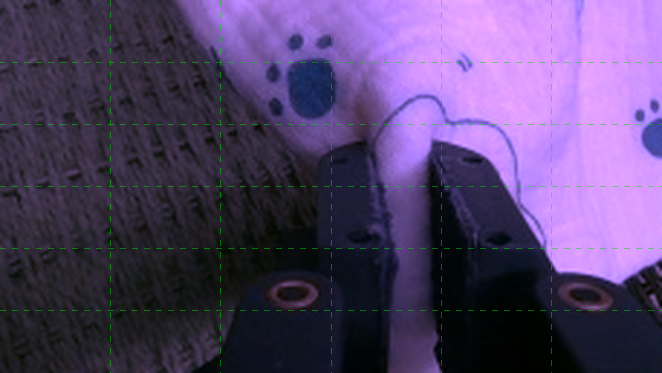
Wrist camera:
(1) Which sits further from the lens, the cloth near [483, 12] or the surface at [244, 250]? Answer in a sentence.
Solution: I think the surface at [244, 250].
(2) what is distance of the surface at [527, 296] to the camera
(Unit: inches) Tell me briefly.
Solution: Around 2.8 inches.
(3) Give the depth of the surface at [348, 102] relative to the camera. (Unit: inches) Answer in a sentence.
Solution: The surface at [348, 102] sits about 4.0 inches away.
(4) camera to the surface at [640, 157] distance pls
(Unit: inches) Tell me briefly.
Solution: 6.4 inches.
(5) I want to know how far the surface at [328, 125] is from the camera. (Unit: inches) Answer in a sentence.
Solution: Its depth is about 4.2 inches.
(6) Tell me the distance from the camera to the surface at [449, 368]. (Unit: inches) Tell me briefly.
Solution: 3.4 inches or so.
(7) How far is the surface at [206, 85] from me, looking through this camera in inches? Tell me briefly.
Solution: About 10.3 inches.
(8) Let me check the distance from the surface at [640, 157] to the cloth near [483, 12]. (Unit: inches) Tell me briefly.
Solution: Best guess: 3.0 inches.
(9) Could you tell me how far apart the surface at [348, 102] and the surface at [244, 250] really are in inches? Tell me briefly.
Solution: Looks like 5.8 inches.
